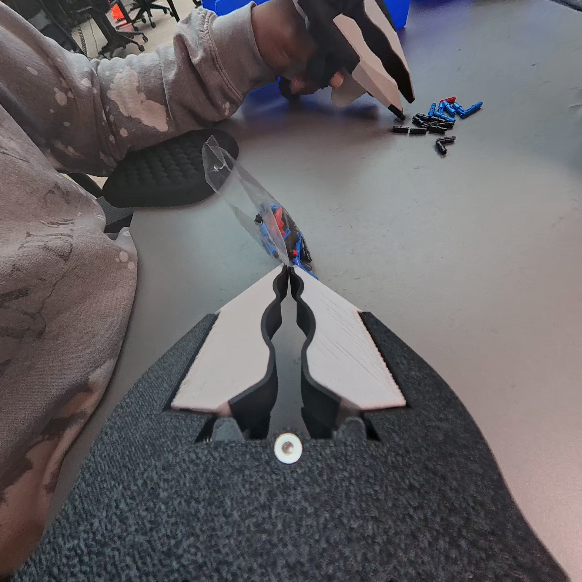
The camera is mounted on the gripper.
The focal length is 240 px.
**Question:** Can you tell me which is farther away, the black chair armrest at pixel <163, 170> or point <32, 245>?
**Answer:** It would be the black chair armrest at pixel <163, 170>.

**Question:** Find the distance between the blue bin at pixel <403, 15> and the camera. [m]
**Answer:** Its depth is about 0.362 metres.

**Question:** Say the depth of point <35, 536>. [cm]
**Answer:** Around 15.9 centimetres.

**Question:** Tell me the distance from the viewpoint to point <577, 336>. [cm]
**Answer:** The camera is 14.0 centimetres from point <577, 336>.

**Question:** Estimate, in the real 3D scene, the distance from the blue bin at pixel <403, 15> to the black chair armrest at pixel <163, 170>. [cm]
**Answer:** About 41.9 centimetres, straight-line.

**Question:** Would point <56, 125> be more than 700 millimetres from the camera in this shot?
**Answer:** No

